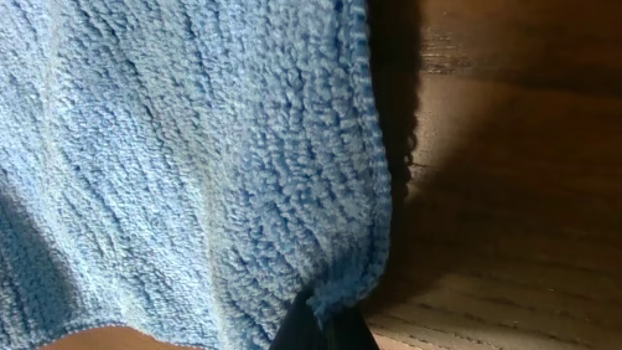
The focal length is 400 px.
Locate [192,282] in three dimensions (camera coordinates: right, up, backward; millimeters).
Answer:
(-35, -32, -120)

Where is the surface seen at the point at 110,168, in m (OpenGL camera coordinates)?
(-0.055, 0.002, -0.111)

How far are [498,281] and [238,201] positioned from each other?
54 millimetres

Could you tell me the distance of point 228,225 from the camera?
0.304 ft

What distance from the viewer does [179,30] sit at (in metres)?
0.080

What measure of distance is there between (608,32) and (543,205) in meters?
0.026

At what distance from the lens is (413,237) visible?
7.7cm

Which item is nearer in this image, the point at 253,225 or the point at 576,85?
the point at 576,85

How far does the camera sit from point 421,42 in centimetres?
6.1

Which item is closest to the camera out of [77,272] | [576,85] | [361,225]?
[576,85]

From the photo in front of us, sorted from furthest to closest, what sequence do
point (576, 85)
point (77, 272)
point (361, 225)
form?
point (77, 272), point (361, 225), point (576, 85)

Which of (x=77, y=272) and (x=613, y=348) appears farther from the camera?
(x=77, y=272)

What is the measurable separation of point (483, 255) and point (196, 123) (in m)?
0.064

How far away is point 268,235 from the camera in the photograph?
0.087 meters

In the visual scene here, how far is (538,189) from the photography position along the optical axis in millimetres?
61

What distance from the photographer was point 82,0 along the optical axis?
8.7cm

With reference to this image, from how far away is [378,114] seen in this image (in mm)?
68

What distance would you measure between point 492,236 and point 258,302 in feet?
0.184

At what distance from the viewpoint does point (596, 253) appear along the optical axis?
0.061 meters

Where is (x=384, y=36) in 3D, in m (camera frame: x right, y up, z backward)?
(0.012, 0.022, -0.063)

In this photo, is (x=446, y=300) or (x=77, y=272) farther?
(x=77, y=272)

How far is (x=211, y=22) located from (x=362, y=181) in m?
0.041

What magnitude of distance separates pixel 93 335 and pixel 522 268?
0.203m
